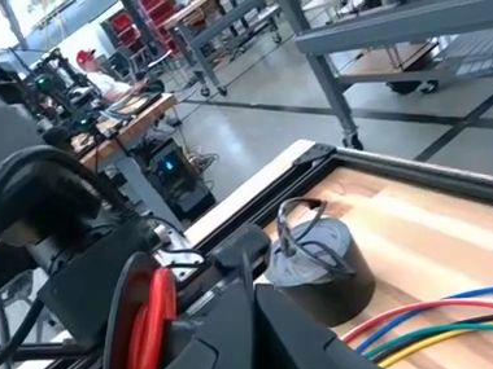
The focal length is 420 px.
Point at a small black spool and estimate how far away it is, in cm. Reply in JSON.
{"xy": [331, 286], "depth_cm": 42.1}
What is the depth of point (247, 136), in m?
3.470
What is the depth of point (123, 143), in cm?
207.4
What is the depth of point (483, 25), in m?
1.169
